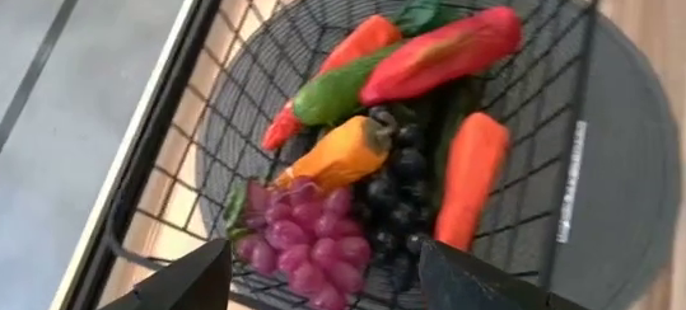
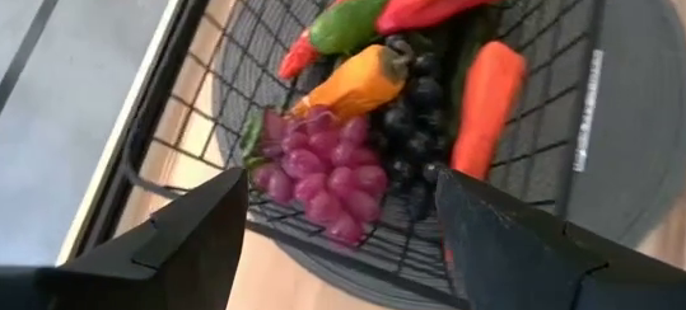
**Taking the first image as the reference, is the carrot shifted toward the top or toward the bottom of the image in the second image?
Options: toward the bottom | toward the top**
toward the top

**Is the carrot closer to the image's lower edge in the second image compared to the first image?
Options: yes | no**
no

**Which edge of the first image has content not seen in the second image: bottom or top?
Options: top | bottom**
top

